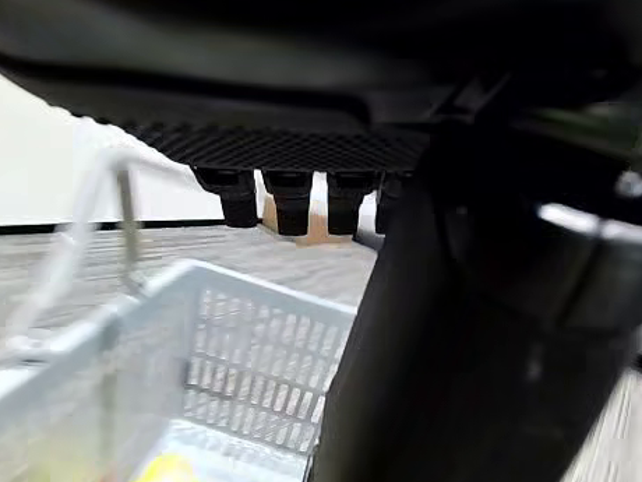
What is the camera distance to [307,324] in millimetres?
432

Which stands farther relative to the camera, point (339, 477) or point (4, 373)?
point (4, 373)

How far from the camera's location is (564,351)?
0.200 feet

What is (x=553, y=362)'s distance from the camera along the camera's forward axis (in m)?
0.062

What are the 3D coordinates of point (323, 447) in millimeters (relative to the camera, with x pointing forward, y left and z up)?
(96, -1, -49)

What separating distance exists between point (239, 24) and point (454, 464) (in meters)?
0.074

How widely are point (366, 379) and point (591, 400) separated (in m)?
0.037

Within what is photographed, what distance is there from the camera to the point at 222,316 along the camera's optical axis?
43.3cm

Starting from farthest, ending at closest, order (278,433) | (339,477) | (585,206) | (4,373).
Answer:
(278,433)
(4,373)
(339,477)
(585,206)

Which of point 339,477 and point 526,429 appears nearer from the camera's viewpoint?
point 526,429

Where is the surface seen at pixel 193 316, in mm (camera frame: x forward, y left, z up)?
(425, 130, -78)

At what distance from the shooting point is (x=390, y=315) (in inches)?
2.97

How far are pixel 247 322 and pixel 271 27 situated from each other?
0.401 m

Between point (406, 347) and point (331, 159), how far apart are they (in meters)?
0.039

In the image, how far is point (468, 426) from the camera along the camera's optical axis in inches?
2.67

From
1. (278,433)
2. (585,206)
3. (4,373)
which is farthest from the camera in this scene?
(278,433)

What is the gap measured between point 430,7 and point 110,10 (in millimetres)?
38

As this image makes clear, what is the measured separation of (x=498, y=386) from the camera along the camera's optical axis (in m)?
0.065

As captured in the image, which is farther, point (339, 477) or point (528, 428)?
point (339, 477)

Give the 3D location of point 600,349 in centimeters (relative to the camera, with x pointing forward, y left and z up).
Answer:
(6.2, -4.1, -1.6)

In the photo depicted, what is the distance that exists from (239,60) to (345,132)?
0.068 feet

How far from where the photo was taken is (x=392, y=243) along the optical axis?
7.3cm

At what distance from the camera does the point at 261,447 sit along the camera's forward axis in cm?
45.6
